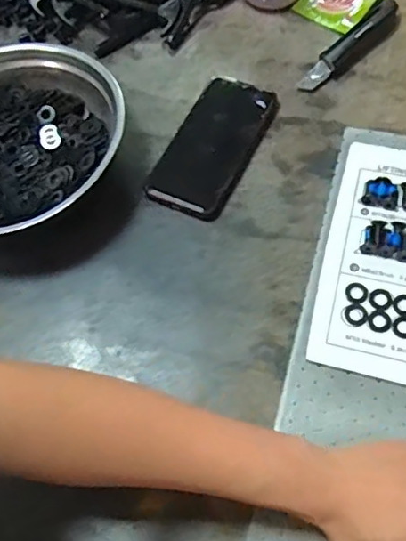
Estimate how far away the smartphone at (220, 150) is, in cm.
58.5
